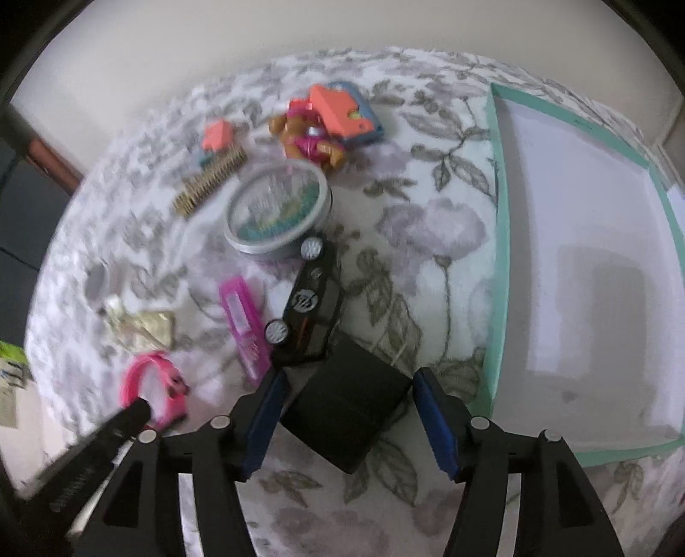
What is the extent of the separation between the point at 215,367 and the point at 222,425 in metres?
0.091

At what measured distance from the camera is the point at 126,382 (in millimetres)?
121

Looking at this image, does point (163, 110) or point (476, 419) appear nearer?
point (476, 419)

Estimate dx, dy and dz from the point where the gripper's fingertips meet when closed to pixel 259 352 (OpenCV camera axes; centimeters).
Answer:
(-4.9, -0.9, 0.7)

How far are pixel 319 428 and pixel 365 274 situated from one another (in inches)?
3.46

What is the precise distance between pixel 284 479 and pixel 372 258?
13.9 centimetres

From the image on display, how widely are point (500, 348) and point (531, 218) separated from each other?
0.346ft

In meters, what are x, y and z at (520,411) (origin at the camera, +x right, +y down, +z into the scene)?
(0.093, 0.059, 0.111)

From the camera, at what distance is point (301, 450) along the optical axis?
12.7cm

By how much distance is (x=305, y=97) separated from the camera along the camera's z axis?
0.750 feet

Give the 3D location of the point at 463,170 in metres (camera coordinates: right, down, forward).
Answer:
(0.086, -0.096, 0.163)

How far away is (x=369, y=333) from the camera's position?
0.461 feet

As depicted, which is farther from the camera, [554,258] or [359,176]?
[359,176]

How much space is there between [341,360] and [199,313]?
0.114m

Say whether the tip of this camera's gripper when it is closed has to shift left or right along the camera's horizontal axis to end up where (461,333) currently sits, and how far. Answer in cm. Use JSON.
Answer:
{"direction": "right", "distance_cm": 6.1}

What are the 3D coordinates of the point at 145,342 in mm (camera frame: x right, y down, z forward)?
(-163, 33, 165)

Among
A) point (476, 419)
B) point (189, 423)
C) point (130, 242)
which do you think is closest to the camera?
point (476, 419)

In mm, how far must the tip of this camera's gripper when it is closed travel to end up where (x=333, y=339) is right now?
20

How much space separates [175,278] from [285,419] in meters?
0.149

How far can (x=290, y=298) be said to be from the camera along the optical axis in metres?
0.121

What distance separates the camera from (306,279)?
0.404 ft

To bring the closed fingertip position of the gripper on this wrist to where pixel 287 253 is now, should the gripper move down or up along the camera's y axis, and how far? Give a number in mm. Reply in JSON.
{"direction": "up", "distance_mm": 62}

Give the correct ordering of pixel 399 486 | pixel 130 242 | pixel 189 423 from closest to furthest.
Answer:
pixel 399 486, pixel 189 423, pixel 130 242

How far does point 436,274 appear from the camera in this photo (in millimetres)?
144

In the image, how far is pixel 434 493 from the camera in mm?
107

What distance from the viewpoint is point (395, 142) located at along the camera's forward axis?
0.596 feet

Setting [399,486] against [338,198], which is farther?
[338,198]
